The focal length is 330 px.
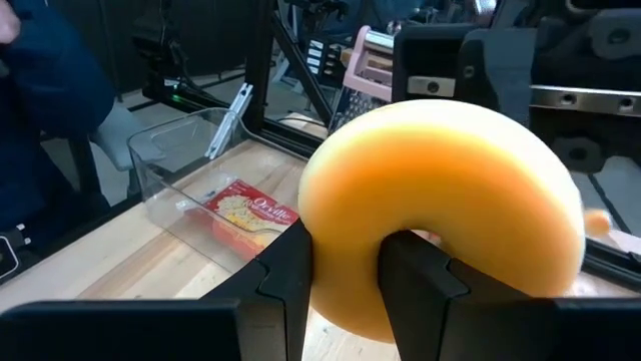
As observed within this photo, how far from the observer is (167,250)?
1.252 ft

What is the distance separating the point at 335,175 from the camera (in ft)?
0.280

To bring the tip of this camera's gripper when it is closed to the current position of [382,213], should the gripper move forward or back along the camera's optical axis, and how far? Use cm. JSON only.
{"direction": "back", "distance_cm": 2.4}

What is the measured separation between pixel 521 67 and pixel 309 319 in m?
0.303

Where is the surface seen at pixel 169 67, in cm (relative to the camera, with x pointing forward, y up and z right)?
(69.1, 23.6, -31.7)

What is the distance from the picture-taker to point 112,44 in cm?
199.7

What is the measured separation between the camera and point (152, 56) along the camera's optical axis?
0.668m

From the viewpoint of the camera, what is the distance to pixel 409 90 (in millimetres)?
181

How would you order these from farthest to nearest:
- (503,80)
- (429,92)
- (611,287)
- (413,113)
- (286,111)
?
(286,111)
(611,287)
(429,92)
(503,80)
(413,113)

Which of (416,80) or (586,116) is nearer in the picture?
(586,116)

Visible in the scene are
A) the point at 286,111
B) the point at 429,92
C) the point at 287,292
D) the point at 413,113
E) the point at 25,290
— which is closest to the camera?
the point at 287,292

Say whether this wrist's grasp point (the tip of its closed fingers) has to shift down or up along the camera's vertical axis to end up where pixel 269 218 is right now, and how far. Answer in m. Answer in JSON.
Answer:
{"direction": "down", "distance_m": 0.033}

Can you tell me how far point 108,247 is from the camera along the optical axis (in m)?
0.368

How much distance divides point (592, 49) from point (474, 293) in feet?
0.454

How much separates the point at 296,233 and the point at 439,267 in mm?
38

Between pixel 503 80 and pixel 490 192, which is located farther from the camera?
pixel 503 80

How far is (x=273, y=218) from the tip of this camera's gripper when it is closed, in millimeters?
327

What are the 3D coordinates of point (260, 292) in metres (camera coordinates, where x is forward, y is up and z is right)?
(0.060, -0.021, -0.011)

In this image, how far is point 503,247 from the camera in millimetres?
80

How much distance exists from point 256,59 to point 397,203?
55.5 cm

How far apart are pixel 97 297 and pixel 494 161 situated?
0.372 m

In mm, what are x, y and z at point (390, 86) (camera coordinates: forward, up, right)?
(408, 115, 89)

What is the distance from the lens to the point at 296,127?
28.20 inches

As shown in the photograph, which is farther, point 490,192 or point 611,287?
point 611,287

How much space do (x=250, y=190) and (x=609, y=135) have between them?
39.8cm

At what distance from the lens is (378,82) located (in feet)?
1.367

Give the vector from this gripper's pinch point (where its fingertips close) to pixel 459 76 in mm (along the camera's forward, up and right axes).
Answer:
(41, 66, 54)
